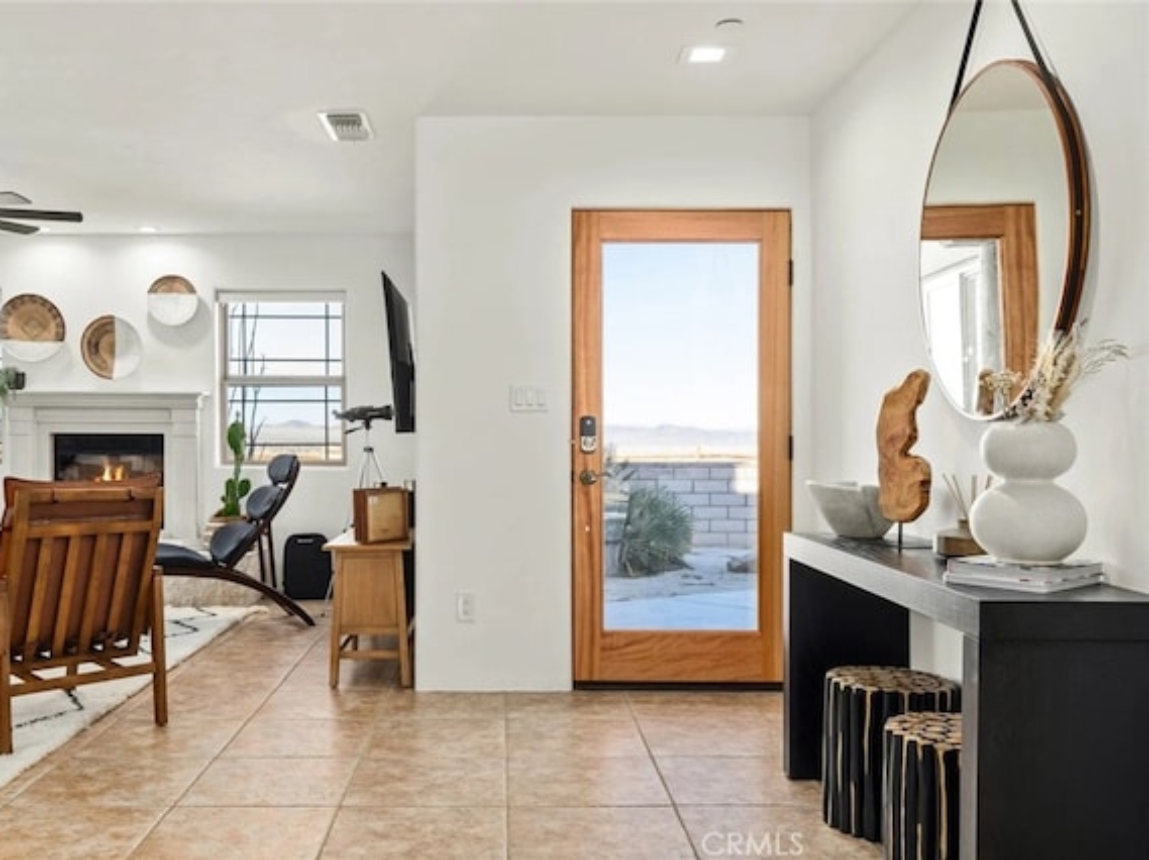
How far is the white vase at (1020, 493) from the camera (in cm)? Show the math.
Edge pixels: (1027, 421), (1027, 564)
True span ≈ 28.7 cm
Apparent span = 564 − 421 = 143 px
Focal length ≈ 1030 px
Distance from the camera = focal length × true span / apparent span = 1030 × 28.7 / 143 = 206.7 cm
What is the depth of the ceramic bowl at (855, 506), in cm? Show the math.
Edge pixels: (807, 482), (890, 528)
True span ≈ 27.4 cm
Apparent span = √((890 − 807)² + (528 − 482)²) = 95 px
Distance from the camera = focal length × true span / apparent span = 1030 × 27.4 / 95 = 297.1 cm
